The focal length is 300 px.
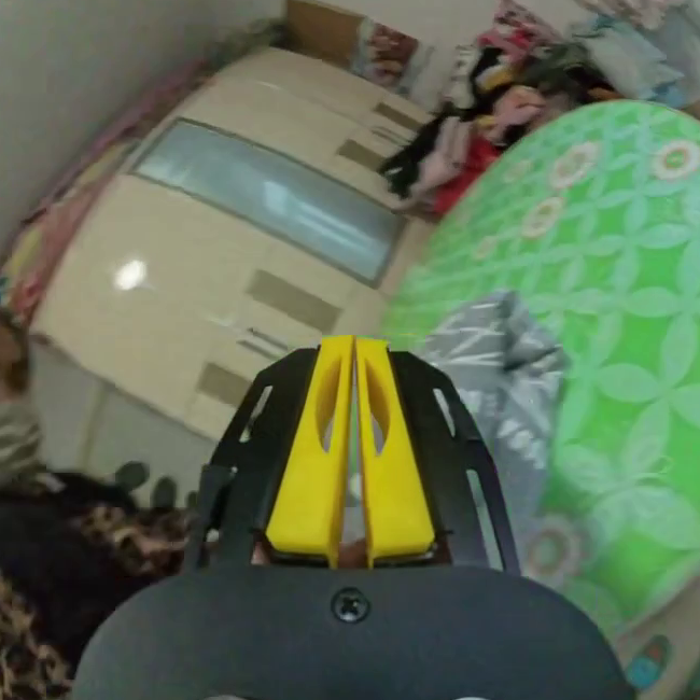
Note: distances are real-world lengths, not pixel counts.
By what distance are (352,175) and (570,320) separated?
1574 millimetres

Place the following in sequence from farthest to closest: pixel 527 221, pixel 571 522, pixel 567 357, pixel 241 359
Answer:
pixel 241 359 > pixel 527 221 > pixel 567 357 > pixel 571 522

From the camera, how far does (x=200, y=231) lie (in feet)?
4.295

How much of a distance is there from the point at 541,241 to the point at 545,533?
0.394 metres

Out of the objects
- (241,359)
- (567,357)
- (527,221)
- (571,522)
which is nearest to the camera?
(571,522)

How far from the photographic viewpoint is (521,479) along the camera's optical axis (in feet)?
0.669

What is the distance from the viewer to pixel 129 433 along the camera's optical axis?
1.748m

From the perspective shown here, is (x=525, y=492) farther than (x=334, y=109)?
No

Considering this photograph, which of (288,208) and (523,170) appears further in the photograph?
(288,208)

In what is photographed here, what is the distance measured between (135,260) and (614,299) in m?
1.669

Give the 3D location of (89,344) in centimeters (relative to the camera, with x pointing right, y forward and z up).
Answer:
(-123.6, 112.8, 5.9)

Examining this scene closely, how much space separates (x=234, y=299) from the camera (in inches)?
51.53

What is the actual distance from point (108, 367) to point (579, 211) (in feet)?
5.493

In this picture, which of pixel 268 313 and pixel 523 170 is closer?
pixel 523 170

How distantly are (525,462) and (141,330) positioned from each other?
1.486 m

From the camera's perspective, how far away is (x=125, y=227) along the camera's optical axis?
1.217 metres

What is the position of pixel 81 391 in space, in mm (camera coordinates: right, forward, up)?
(-1925, 1642, -244)

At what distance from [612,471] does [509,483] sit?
83 mm

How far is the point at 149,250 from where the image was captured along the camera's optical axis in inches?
48.69

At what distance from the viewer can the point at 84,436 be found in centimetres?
165.7

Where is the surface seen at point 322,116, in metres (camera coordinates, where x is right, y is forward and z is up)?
(-0.166, 1.517, 1.401)

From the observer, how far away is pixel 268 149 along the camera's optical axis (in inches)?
56.64

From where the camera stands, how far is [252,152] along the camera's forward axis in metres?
1.421
